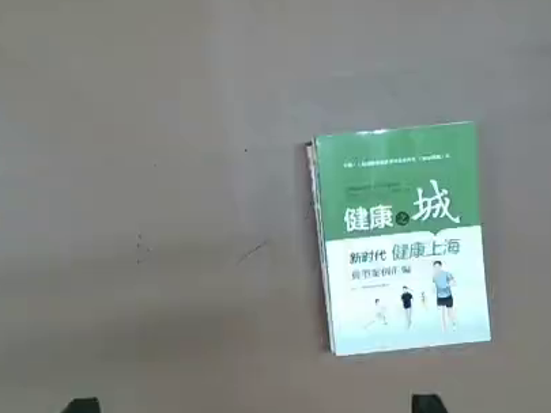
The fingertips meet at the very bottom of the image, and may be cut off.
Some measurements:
How far off is the book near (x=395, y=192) from the fingertips in each gripper direction? Use inches. Round it.
In gripper coordinates, the offset from the fingertips to the book is 5 inches to the right, 1 inch up and 16 inches forward.
